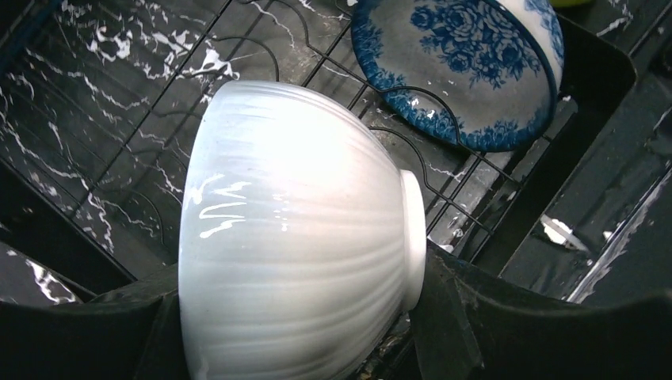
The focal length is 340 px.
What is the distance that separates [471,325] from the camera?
0.234 ft

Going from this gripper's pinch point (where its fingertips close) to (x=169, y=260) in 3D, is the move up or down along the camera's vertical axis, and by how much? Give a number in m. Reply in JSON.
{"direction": "down", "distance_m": 0.035}

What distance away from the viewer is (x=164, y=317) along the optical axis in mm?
69

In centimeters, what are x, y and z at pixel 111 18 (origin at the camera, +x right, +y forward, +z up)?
(-19.3, 29.8, 15.4)

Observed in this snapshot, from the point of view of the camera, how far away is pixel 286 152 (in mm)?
87

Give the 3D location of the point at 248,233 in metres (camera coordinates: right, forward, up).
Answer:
(-0.018, 0.077, -0.009)

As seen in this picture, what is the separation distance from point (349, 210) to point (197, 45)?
0.260 m

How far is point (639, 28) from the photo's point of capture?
240mm

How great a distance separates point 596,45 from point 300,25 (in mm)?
198

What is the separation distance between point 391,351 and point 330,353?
0.565ft

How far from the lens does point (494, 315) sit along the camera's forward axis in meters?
0.062

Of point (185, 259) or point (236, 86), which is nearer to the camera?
point (185, 259)

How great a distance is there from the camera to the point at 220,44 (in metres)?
0.281

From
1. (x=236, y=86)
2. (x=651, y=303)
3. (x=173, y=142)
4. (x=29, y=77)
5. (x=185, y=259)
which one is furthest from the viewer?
(x=29, y=77)

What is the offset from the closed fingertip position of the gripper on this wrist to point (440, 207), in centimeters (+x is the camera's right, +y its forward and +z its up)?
(8.1, 9.5, 0.7)

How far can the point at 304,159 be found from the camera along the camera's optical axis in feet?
0.287

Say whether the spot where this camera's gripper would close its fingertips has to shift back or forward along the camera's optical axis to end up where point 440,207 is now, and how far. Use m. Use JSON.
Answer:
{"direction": "forward", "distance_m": 0.095}

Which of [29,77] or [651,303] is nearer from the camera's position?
[651,303]

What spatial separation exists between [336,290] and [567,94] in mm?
239

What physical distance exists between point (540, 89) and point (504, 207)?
0.095 m

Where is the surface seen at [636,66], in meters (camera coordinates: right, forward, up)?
(0.217, 0.239, 0.090)

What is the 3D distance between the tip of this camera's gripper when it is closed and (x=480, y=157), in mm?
130

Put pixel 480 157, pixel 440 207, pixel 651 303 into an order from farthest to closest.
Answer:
pixel 440 207
pixel 480 157
pixel 651 303

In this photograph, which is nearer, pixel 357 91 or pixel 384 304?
pixel 384 304

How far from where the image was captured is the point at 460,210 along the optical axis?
240 mm

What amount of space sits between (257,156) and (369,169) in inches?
1.28

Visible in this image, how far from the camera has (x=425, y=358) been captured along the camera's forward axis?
0.345ft
